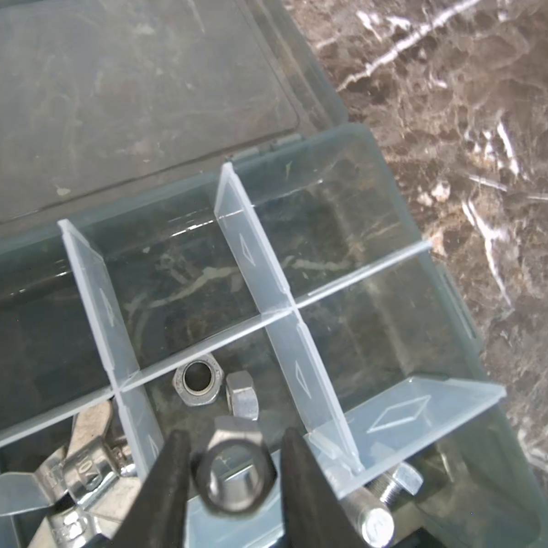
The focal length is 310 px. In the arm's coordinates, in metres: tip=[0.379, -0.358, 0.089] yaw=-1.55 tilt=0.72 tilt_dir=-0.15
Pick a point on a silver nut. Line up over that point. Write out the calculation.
Silver nut: at (197, 381)
Where the gripper would land: (231, 451)
Offset right in the image ≈ -0.008 m
Offset up in the image ≈ 0.014 m
Image right, in the arm's axes = (cos(yaw), sin(yaw)) = (cos(-1.55), sin(-1.55)) = (0.021, -1.000)
Image up, in the arm's axes = (-sin(yaw), cos(yaw)) = (1.000, 0.021)
Move = offset right * image right + offset up * image up = -0.008 * (0.021, -1.000) + 0.014 * (1.000, 0.021) = (0.014, 0.008) m
Goal = tip + move = (0.379, -0.358) + (0.014, 0.008) = (0.393, -0.350) m
Length of the move = sqrt(0.014^2 + 0.008^2) = 0.016 m
Lined up already (within 0.02 m)? 0.016 < 0.02, so yes
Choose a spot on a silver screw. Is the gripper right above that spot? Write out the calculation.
Silver screw: at (403, 478)
Where the gripper would land: (231, 451)
Offset right in the image ≈ 0.090 m
Offset up in the image ≈ -0.028 m
Image right, in the arm's axes = (cos(yaw), sin(yaw)) = (cos(-1.55), sin(-1.55)) = (0.021, -1.000)
Image up, in the arm's axes = (-sin(yaw), cos(yaw)) = (1.000, 0.021)
Move = offset right * image right + offset up * image up = 0.090 * (0.021, -1.000) + (-0.028) * (1.000, 0.021) = (-0.026, -0.091) m
Goal = tip + move = (0.379, -0.358) + (-0.026, -0.091) = (0.353, -0.449) m
Length of the move = sqrt((-0.026)^2 + (-0.091)^2) = 0.095 m
Lined up (within 0.02 m)? 0.095 >= 0.02, so no
